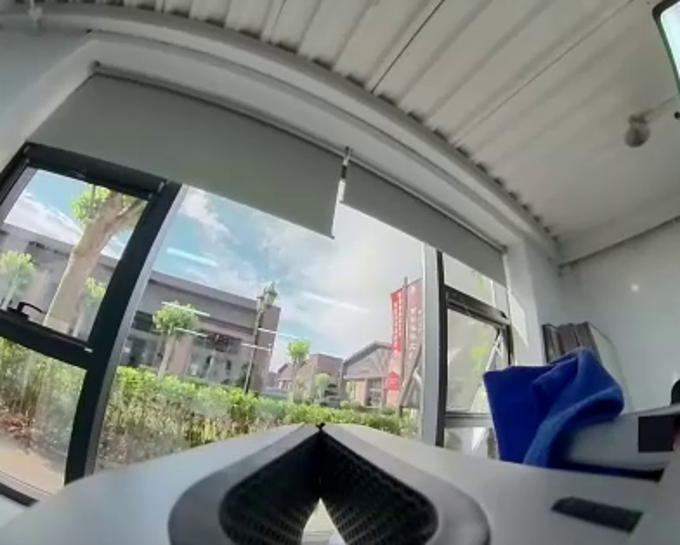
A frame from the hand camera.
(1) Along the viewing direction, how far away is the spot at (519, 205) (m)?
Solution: 2.27 meters.
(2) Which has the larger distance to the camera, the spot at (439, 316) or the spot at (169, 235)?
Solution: The spot at (439, 316).
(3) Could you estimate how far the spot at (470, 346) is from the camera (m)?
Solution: 1.96 meters.
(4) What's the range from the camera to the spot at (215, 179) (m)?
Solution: 1.18 meters.
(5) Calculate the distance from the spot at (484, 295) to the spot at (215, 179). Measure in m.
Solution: 2.22 meters.
